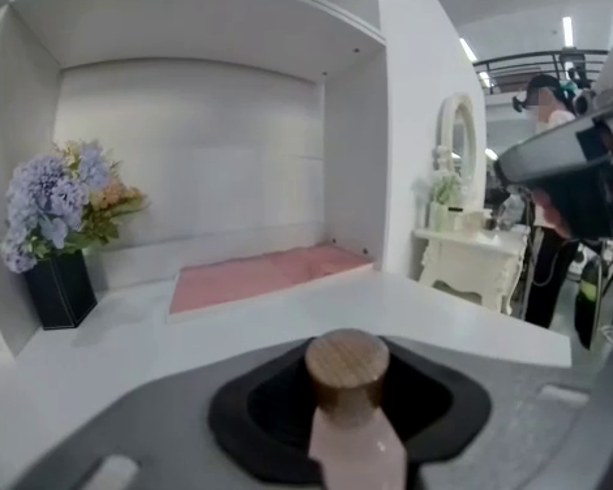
- What is the distance between the camera and the round wooden cap at (347, 366)?
- 7.6 cm
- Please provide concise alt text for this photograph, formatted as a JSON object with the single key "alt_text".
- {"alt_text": "Wide-angle gripper view of a white shelf unit with a vase of flowers and a pink mat, with a white vanity table in the background."}
- What's the depth of the spot at (317, 125) in this frame?
- 52.6 cm
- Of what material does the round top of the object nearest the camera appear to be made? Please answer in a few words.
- Wood, or a wood-like material.
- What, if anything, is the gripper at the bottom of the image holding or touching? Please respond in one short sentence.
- The gripper appears to be holding a pale pink bottle-like object with a round brown top.
- Does the camera see the spot at (406, 282) from a shorter distance than the spot at (401, 153)? Return a boolean.
- true
